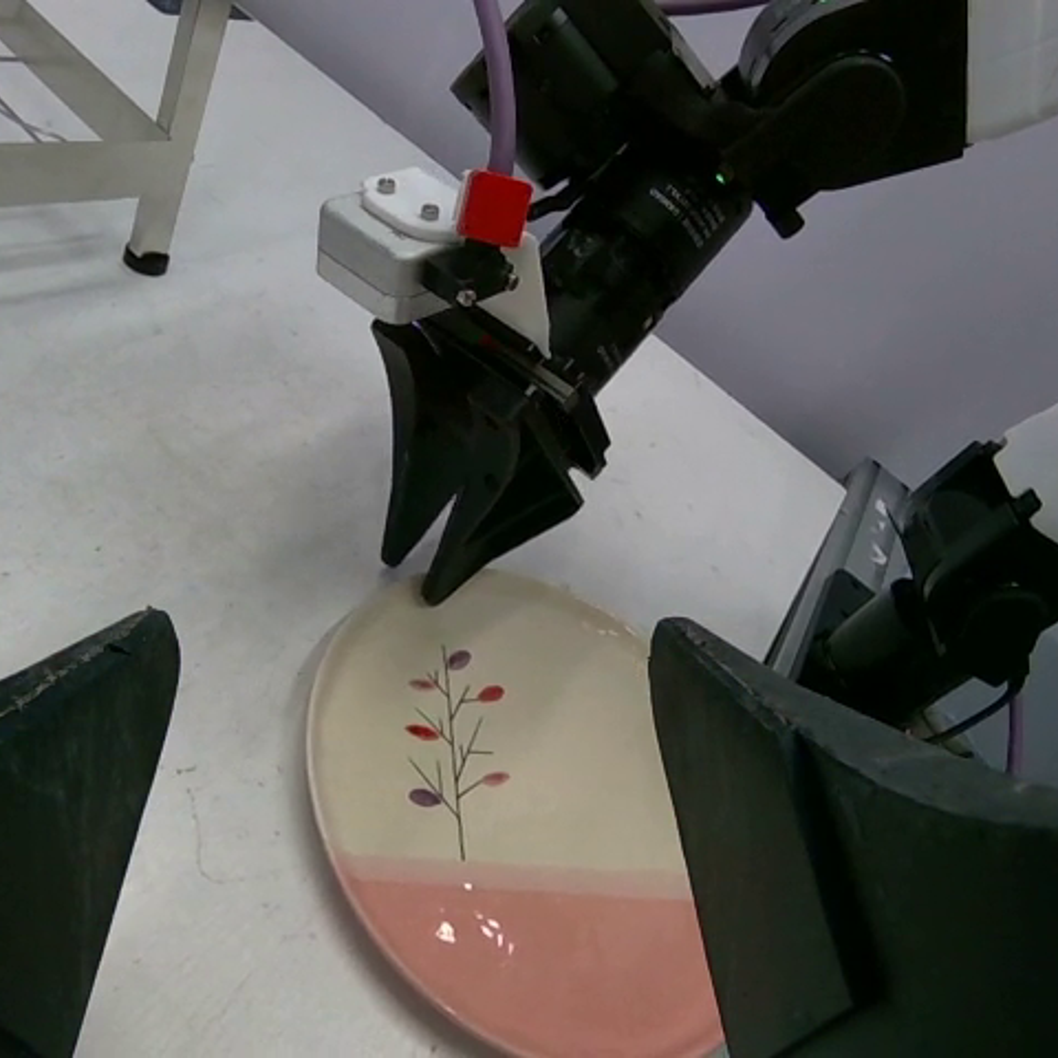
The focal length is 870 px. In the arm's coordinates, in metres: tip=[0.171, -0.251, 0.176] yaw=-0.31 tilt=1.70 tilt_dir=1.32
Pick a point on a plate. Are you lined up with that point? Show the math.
Plate: at (492, 805)
Spot straight below the gripper: (170, 971)
Gap right in the picture ≈ 0.107 m
Gap up in the picture ≈ 0.078 m
Picture right, in the arm's axes = (cos(yaw), sin(yaw)) = (cos(-0.31), sin(-0.31)) = (0.952, -0.305)
Picture up, in the arm's axes = (-sin(yaw), cos(yaw)) = (0.305, 0.952)
Move = gap right × picture right + gap up × picture up = 0.107 × (0.952, -0.305) + 0.078 × (0.305, 0.952) = (0.126, 0.042) m
Goal = tip + move = (0.171, -0.251) + (0.126, 0.042) = (0.297, -0.209) m
Length of the move = √(0.126² + 0.042²) = 0.133 m
Lined up (within 0.02 m)? 0.133 ≥ 0.02, so no
